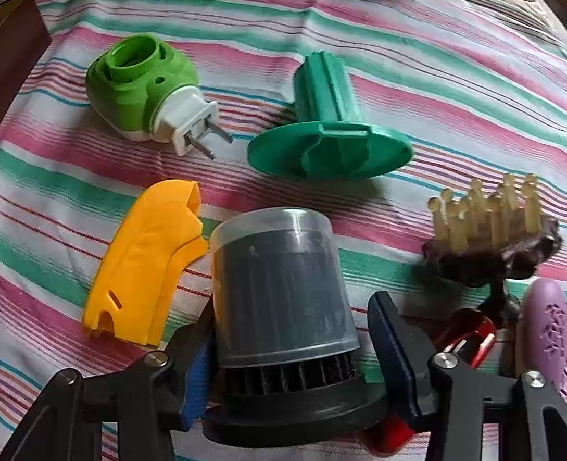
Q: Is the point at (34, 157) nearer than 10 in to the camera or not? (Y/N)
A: Y.
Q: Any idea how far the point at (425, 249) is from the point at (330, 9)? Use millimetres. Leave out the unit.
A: 201
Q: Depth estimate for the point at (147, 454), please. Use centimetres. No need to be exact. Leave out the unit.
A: 5
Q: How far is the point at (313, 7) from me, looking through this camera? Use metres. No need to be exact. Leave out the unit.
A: 0.21
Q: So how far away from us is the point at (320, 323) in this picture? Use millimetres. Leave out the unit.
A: 89
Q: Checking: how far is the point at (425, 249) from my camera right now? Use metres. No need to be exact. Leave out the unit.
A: 0.13
